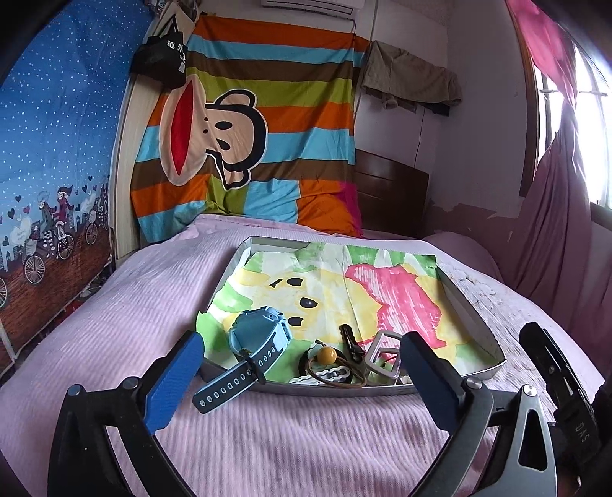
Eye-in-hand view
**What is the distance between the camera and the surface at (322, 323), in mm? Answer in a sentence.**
The z-distance from the camera to the surface at (322, 323) is 270 mm.

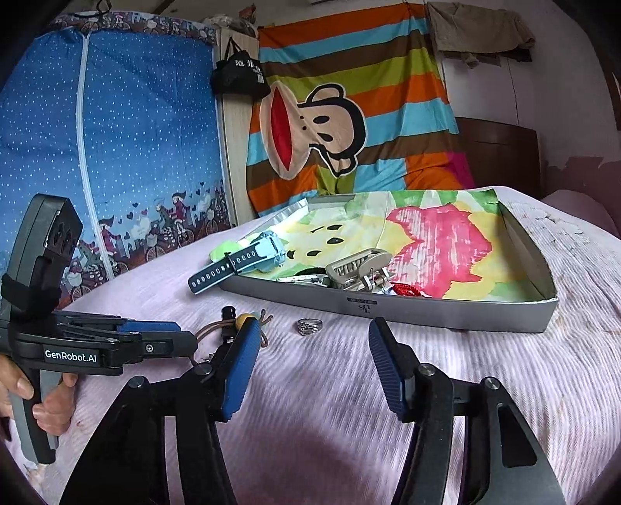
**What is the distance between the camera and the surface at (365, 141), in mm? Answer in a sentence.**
The z-distance from the camera to the surface at (365, 141) is 1266 mm.

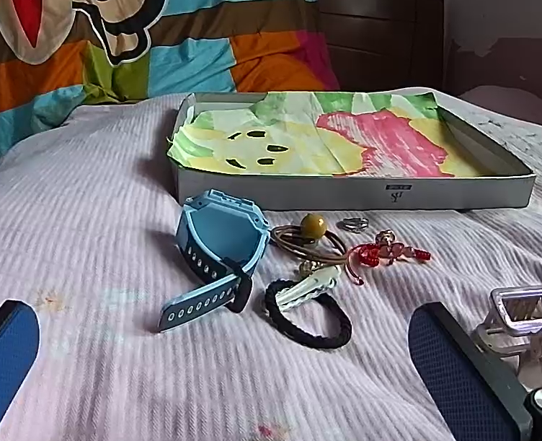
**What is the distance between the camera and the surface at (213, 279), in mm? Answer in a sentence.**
The z-distance from the camera to the surface at (213, 279) is 237 mm.

